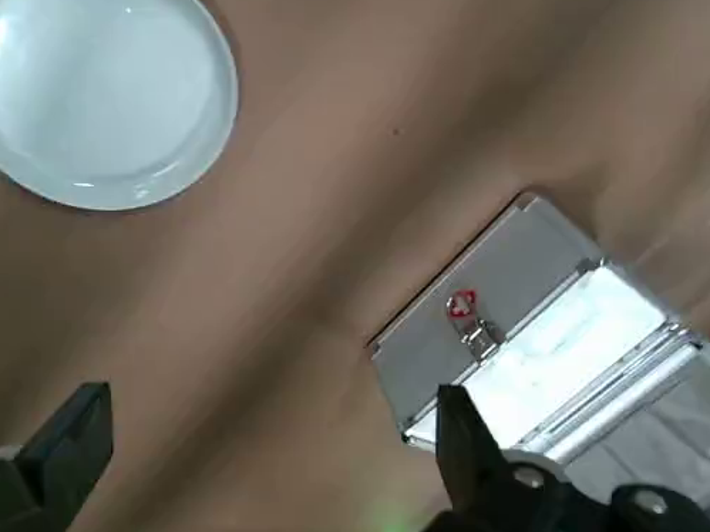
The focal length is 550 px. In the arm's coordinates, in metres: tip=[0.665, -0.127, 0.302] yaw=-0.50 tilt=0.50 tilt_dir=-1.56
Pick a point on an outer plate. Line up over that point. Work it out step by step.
Outer plate: pixel (91, 71)
Spot straight below the gripper: (194, 73)
Gap right in the picture: about -0.070 m
Gap up in the picture: about 0.007 m
Picture right, in the arm's axes = (cos(yaw), sin(yaw)) = (cos(-0.50), sin(-0.50)) = (0.878, -0.479)
Picture up, in the arm's axes = (-sin(yaw), cos(yaw)) = (0.479, 0.878)
Move = gap right * picture right + gap up * picture up = -0.070 * (0.878, -0.479) + 0.007 * (0.479, 0.878) = (-0.058, 0.040) m
Goal = tip + move = (0.665, -0.127) + (-0.058, 0.040) = (0.607, -0.087) m
Distance to move = sqrt((-0.058)^2 + 0.040^2) = 0.070 m
Lined up before the move (within 0.02 m)? 0.070 >= 0.02, so no
